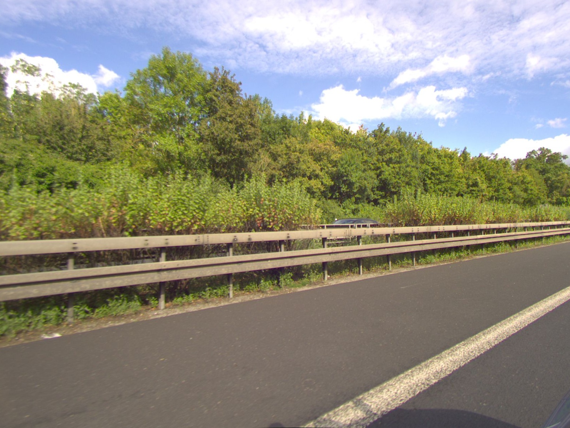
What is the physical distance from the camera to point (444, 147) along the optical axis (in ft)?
166

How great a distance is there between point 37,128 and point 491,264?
28.6 m

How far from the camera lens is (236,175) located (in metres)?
29.1

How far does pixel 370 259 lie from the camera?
1022 centimetres

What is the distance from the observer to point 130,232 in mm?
5940

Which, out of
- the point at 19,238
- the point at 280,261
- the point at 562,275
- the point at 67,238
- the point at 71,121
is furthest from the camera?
the point at 71,121

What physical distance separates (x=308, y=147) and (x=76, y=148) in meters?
19.4

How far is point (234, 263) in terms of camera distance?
6700 mm

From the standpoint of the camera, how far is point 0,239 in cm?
491

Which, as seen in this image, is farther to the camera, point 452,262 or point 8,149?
point 8,149

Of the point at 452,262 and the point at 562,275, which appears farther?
the point at 452,262

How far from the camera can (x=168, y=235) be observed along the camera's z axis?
6.94m

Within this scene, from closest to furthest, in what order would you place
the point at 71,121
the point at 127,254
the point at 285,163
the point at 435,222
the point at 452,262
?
the point at 127,254 < the point at 452,262 < the point at 435,222 < the point at 71,121 < the point at 285,163

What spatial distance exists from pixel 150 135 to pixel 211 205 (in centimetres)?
1897

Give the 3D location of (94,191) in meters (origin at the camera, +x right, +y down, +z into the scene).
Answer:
(-3.29, -0.37, 6.28)

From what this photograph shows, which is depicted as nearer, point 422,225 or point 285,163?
point 422,225

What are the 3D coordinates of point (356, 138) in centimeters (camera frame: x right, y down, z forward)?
(799, -799, 3878)

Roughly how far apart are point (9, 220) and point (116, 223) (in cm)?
191

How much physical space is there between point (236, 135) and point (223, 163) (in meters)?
3.43

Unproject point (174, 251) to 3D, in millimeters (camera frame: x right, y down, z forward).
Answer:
(-2344, 767, 7666)

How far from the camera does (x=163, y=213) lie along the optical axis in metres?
6.53

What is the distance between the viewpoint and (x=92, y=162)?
29.0 meters

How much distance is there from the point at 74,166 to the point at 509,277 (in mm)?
23125
